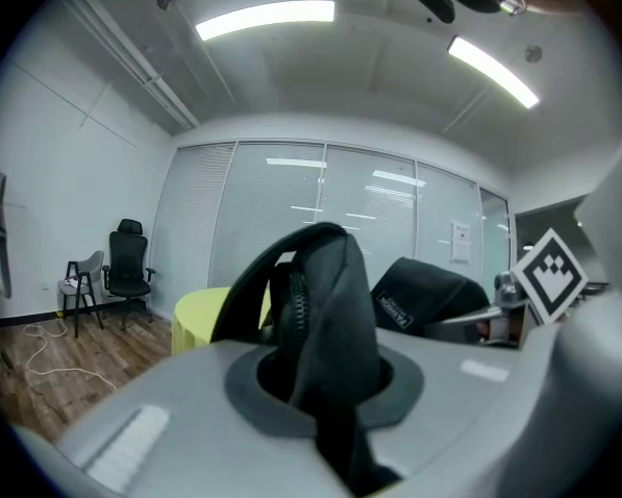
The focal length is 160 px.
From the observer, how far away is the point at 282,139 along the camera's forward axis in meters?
1.623

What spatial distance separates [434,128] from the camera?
1575mm

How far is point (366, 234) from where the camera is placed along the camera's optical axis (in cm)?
154.9

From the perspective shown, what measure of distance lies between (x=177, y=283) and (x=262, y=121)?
2.334m

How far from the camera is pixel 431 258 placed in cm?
151.8

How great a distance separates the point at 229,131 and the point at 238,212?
1216mm

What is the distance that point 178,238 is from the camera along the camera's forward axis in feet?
5.261

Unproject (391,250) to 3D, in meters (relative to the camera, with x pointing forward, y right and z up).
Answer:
(1.533, 0.836, -0.022)

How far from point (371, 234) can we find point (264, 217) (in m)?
1.132

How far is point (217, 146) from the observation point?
1.676m

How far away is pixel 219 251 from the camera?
1576 millimetres

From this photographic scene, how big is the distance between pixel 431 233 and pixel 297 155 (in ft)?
5.881

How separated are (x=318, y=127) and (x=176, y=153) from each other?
211.8 centimetres

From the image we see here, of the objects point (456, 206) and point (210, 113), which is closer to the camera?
point (456, 206)

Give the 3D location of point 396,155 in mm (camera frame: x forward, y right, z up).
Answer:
(1574, 1033, 1120)

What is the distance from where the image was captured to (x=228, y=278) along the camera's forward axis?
1.555 meters

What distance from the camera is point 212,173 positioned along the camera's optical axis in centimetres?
164.6

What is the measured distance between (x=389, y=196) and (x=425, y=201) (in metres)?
0.485

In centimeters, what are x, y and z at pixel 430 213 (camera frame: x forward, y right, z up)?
(154.3, 140.1, 40.9)
